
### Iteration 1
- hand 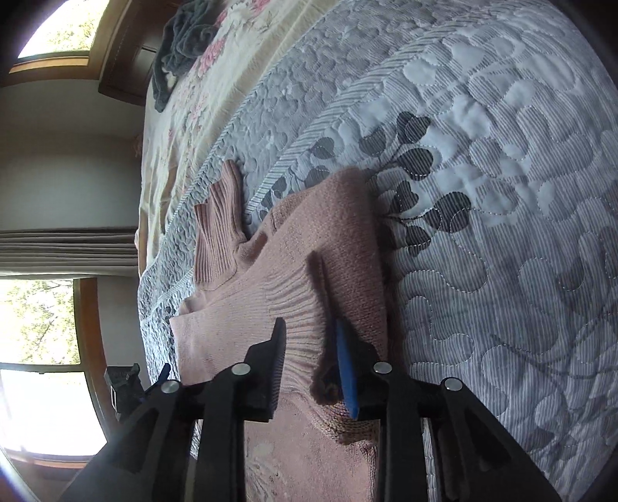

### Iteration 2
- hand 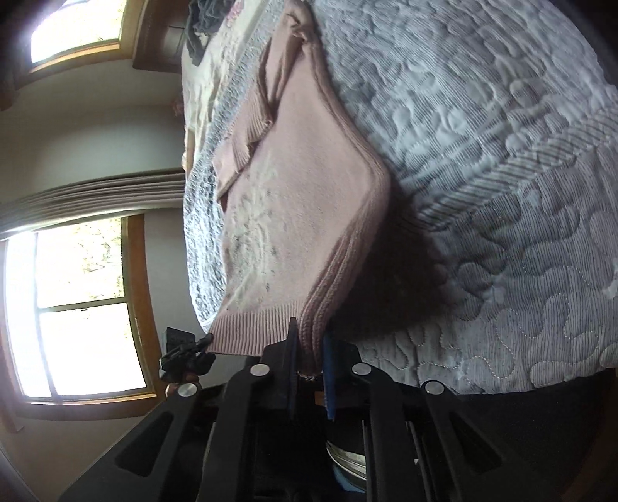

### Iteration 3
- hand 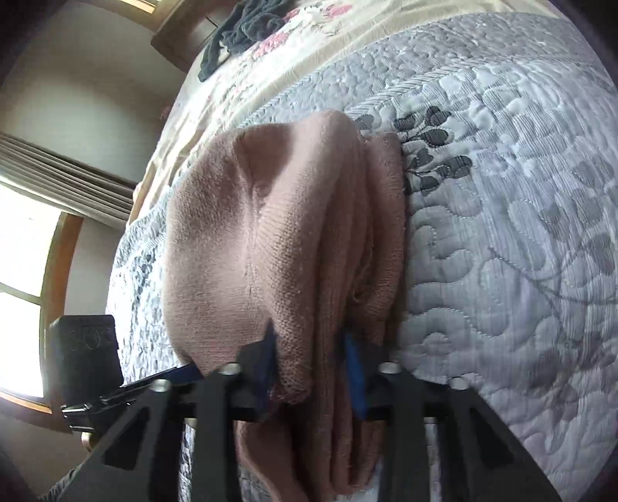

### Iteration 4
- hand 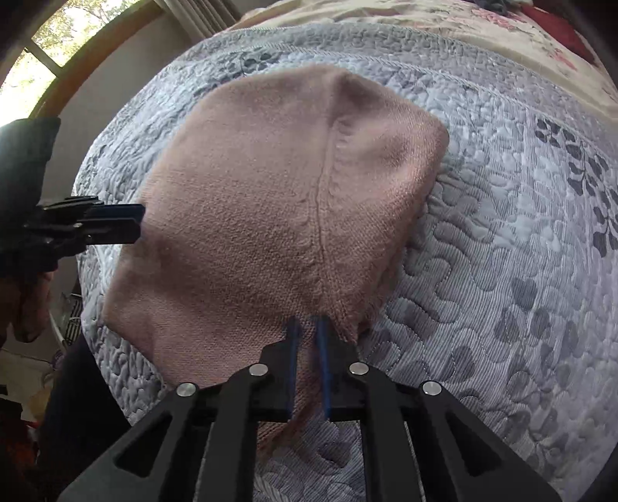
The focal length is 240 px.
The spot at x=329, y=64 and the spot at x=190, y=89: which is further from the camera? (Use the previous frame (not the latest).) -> the spot at x=190, y=89
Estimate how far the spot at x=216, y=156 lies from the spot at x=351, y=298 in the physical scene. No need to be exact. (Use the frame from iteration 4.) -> 12 cm
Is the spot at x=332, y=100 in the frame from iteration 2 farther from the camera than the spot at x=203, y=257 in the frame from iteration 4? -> yes
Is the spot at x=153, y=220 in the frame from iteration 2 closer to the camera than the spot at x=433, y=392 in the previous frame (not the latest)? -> no
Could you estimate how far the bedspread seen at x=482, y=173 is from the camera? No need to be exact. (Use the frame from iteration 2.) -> 11 cm
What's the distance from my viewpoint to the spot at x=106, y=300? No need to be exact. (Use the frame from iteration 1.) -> 113 cm
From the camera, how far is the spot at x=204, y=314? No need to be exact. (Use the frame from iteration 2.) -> 86 cm
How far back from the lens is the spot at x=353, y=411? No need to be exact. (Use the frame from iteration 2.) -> 7 cm
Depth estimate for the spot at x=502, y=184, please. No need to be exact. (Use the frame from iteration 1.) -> 8 cm
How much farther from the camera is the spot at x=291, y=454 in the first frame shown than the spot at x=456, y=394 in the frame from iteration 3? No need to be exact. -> 13 cm
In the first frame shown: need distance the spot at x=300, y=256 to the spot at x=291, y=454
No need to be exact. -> 21 cm
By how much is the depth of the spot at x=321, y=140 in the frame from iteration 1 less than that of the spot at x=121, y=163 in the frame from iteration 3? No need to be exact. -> 104 cm
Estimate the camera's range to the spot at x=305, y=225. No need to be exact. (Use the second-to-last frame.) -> 11 cm
